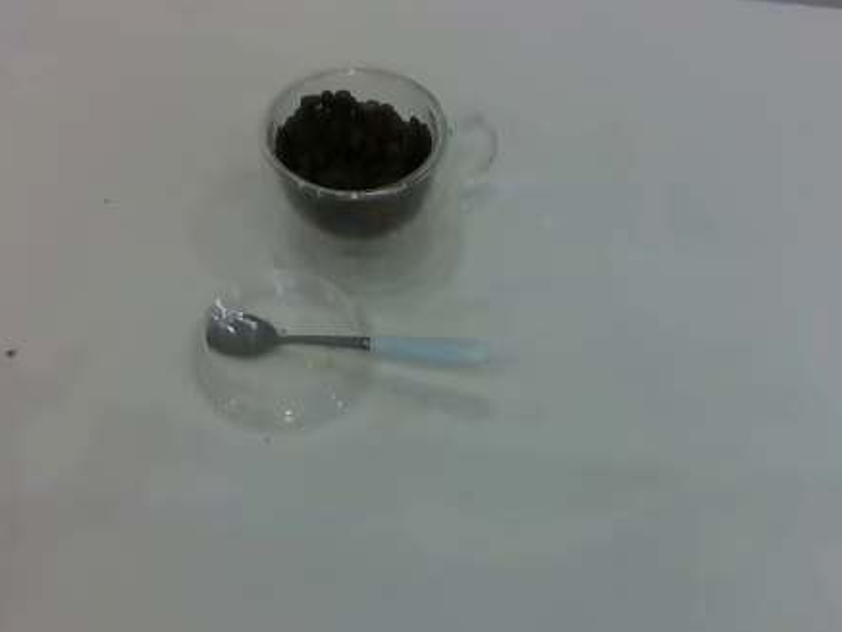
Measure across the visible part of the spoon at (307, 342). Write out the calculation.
True size ~ 13.5 cm
Opposite edges: (206, 330), (481, 363)
Size in pixels = sqrt((481 - 206)**2 + (363 - 330)**2) = 277 px
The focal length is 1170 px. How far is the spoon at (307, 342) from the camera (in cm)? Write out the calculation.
Depth = focal length * true size / size in pixels = 1170 * 13.5 / 277 = 57.0 cm
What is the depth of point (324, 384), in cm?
56.0
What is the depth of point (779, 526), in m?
0.530
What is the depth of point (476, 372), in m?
0.568
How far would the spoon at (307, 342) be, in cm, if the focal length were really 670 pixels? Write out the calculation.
Depth = focal length * true size / size in pixels = 670 * 13.5 / 277 = 32.7 cm
